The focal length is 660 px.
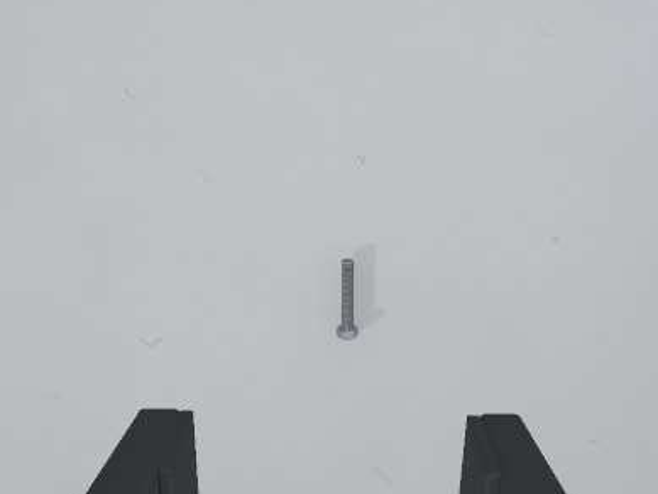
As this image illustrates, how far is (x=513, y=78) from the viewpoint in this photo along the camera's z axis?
0.15 meters

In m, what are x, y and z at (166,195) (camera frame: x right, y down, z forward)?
(-0.037, -0.012, 0.153)

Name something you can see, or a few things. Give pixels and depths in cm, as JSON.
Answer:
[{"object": "bolt", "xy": [347, 301], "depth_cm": 15.7}]

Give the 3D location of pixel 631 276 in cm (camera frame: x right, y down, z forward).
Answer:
(7.4, 0.7, 16.1)

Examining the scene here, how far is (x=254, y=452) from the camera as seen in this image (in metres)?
0.17

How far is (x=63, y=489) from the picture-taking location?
176 mm

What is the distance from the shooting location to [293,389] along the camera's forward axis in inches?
6.62

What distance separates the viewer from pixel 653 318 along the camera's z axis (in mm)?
164

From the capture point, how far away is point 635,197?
0.508 ft

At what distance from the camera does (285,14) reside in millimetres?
142

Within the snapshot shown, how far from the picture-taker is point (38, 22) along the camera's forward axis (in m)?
0.14
